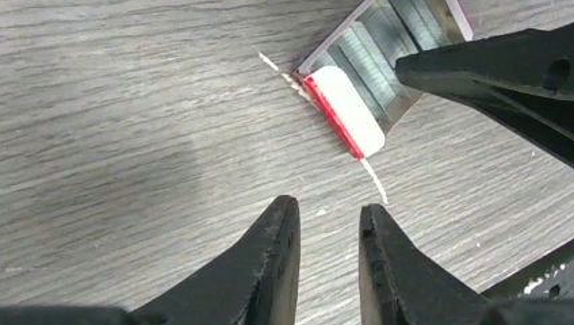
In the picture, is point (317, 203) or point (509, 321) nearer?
point (509, 321)

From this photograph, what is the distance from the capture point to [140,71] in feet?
0.54

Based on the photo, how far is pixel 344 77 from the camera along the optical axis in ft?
0.62

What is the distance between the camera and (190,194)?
18.0 cm

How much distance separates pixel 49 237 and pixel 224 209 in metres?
0.05

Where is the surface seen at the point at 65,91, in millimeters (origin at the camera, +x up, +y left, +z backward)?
(19, 57, -156)

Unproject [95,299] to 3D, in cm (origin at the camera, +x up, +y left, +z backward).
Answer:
(-3.9, 5.4, -17.1)

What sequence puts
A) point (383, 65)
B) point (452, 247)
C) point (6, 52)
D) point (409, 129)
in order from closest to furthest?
point (6, 52), point (383, 65), point (409, 129), point (452, 247)

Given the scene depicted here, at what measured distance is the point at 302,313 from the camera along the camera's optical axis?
21.4 centimetres

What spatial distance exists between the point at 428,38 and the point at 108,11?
0.11 metres

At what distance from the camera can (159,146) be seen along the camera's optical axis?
0.17 m

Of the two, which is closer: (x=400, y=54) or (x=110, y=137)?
(x=110, y=137)

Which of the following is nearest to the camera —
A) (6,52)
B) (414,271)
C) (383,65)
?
(414,271)

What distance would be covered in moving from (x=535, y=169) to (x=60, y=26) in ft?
0.72

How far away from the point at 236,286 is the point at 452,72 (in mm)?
109

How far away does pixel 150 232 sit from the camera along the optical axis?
0.577 ft

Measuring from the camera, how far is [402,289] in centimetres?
8.6

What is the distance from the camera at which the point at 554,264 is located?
304mm

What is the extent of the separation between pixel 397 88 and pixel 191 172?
78 mm

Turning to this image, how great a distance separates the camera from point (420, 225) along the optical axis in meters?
0.24

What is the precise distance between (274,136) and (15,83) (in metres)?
0.08

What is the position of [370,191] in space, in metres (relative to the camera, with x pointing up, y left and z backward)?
(-0.011, -0.032, -0.220)

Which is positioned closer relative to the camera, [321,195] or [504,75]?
[504,75]
